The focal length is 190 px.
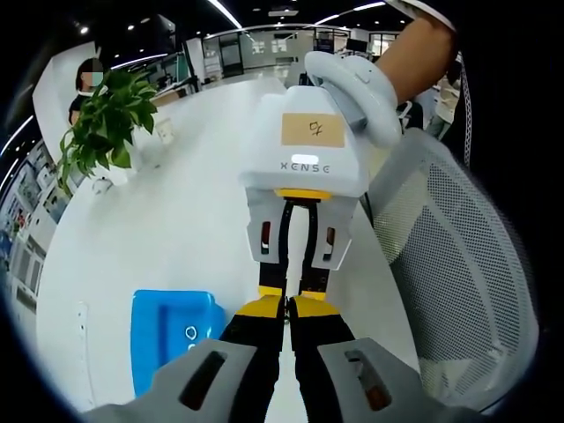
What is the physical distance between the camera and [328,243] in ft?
0.461

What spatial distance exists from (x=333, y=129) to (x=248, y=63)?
5.989m

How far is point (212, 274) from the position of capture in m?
0.238

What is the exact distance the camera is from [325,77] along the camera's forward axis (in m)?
0.071

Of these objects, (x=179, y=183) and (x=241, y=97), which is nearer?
(x=179, y=183)

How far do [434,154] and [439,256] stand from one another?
144 millimetres

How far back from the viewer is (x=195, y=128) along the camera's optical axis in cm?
59.7

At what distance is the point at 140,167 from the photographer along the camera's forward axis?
0.457 meters

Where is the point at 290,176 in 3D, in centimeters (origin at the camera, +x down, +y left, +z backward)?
(-1.4, -0.2, -7.4)

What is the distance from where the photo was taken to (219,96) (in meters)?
0.920

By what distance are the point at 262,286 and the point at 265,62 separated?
5.961m

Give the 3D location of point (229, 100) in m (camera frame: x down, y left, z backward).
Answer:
(-0.588, 0.295, -0.818)

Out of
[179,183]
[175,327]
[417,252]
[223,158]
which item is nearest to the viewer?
[175,327]

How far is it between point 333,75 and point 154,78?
6.599 metres

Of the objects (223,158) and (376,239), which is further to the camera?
(223,158)

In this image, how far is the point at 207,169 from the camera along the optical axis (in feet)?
1.321

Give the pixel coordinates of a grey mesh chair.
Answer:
(457,263)

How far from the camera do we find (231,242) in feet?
0.893
